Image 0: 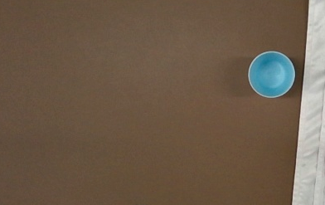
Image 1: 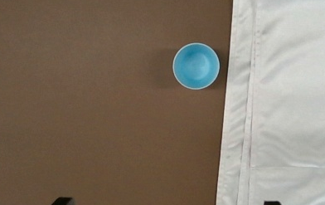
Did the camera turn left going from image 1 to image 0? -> Yes.
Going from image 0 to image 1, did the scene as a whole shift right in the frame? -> No.
